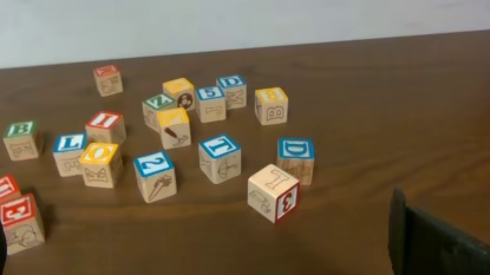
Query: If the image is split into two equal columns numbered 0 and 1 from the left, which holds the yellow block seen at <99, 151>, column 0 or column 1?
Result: Column 0
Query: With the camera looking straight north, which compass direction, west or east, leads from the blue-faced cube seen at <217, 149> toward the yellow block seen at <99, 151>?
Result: West
